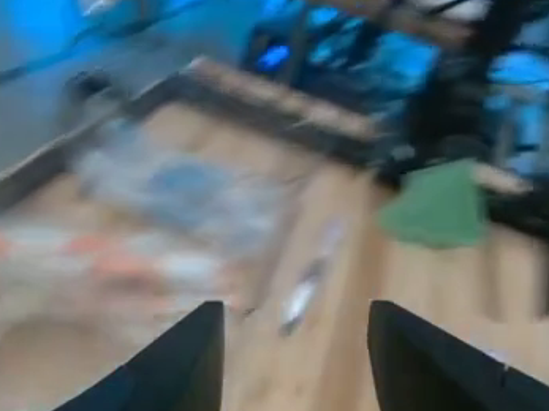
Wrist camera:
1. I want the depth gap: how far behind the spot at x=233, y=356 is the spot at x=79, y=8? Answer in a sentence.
The depth of the spot at x=79, y=8 exceeds that of the spot at x=233, y=356 by 271.0 centimetres.
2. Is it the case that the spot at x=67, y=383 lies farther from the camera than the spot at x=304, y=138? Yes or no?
No.
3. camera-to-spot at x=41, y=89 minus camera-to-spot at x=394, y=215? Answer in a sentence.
Seen from the camera, the spot at x=41, y=89 lies further off than the spot at x=394, y=215 by about 187.5 centimetres.
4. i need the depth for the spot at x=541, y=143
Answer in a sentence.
Looking through the camera, the spot at x=541, y=143 is about 222.0 centimetres away.
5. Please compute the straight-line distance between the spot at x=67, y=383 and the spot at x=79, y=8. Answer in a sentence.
The Euclidean distance from the spot at x=67, y=383 to the spot at x=79, y=8 measures 323.5 centimetres.
